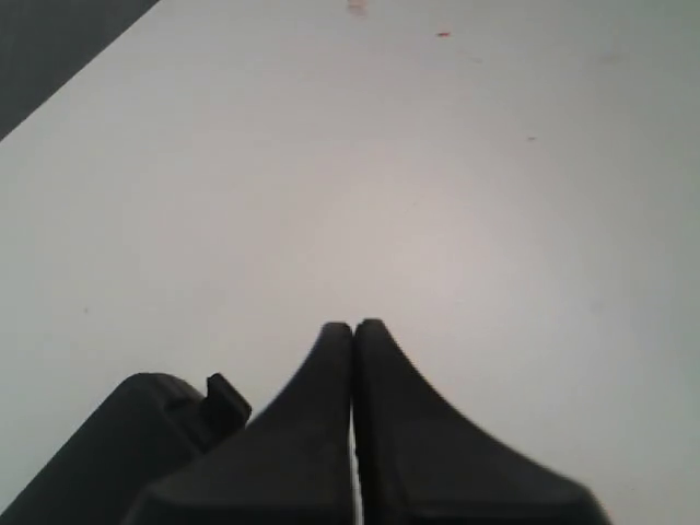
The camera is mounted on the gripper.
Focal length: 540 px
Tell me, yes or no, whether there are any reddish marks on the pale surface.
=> Yes, there are.
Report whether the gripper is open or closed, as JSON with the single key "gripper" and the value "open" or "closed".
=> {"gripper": "closed"}
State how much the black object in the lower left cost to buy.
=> Can't tell from the photo.
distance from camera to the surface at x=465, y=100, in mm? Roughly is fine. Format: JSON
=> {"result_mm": 336}
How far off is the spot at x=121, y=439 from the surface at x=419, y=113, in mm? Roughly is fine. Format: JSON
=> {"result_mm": 244}
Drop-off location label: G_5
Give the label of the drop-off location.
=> G_5
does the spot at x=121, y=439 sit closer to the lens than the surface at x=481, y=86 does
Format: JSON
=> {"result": true}
